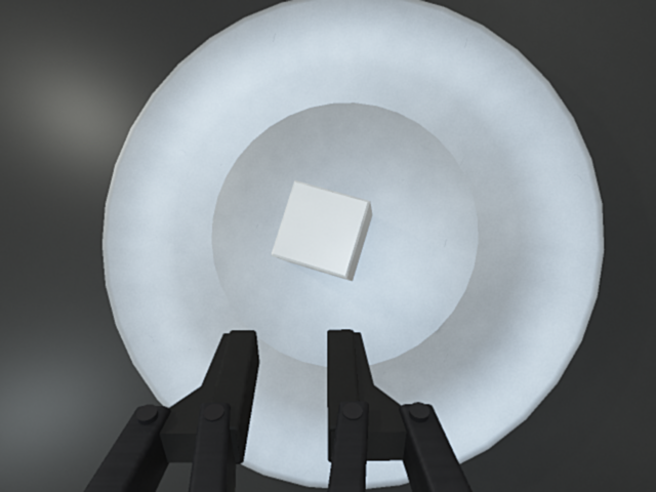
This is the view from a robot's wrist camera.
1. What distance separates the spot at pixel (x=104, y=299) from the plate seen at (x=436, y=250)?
0.179 meters
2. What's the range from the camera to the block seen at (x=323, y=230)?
0.205 meters
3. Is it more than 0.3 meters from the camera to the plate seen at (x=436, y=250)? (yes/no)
no
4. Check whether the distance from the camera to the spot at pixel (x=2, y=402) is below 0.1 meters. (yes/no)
no
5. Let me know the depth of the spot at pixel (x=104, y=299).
0.256 meters
